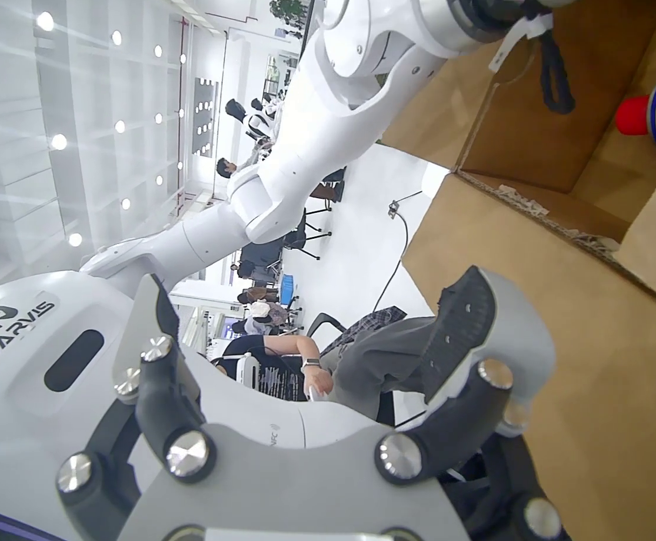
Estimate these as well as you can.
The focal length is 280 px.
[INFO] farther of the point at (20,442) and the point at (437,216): The point at (437,216).
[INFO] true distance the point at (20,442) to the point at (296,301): 429.8 centimeters.
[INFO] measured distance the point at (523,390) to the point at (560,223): 17.9 centimeters.
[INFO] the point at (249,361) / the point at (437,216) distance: 90.6 centimeters.
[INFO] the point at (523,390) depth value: 7.6 centimeters.
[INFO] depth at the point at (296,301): 444.7 centimeters.
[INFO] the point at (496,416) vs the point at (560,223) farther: The point at (560,223).
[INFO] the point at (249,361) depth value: 101.2 centimeters.
